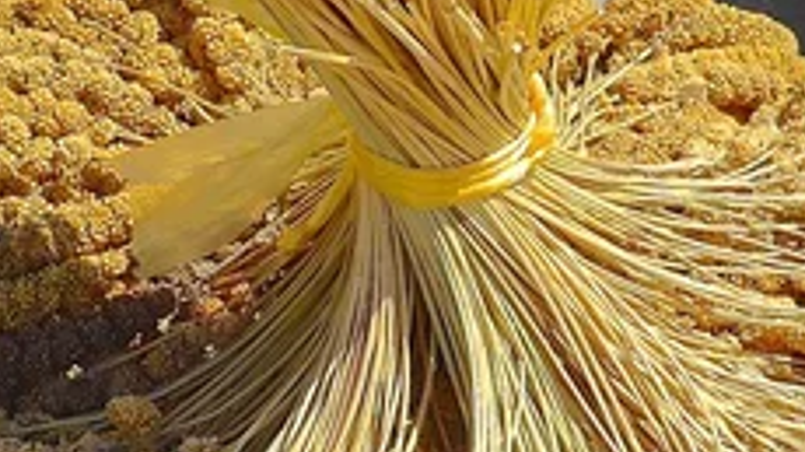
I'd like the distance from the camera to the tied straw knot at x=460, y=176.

92.9 cm.

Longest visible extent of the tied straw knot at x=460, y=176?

6.0 cm.

